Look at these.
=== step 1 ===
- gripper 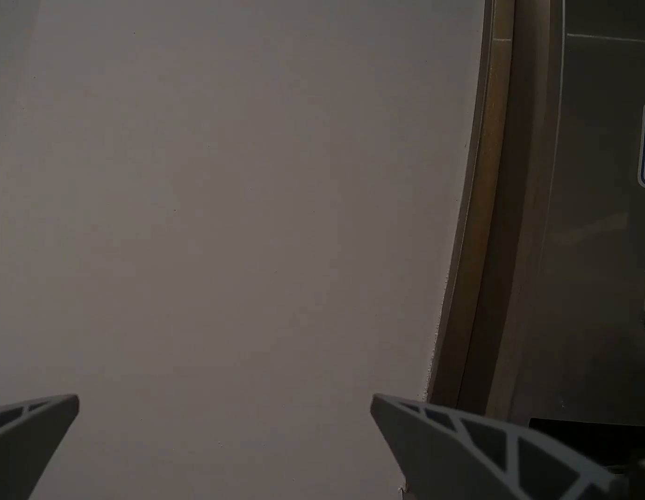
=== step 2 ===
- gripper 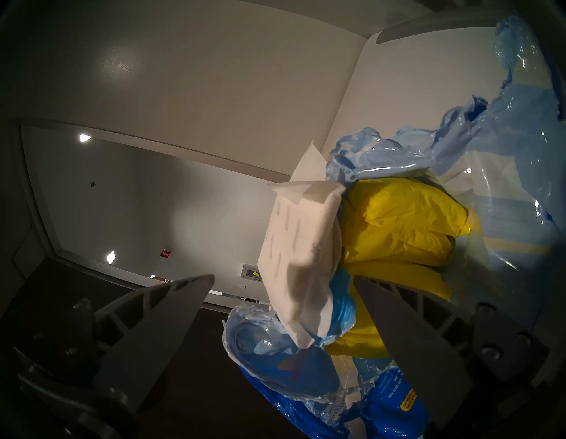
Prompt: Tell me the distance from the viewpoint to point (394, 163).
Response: Around 12.8 centimeters.

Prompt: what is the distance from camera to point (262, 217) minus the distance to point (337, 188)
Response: Around 263.0 centimeters.

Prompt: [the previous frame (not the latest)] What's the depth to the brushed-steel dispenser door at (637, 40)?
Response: Around 32.3 centimeters.

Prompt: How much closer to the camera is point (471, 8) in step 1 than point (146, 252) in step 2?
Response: 274.6 centimeters.

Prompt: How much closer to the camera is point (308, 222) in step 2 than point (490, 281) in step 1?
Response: 15.8 centimeters.

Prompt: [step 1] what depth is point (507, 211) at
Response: Around 29.0 centimeters.

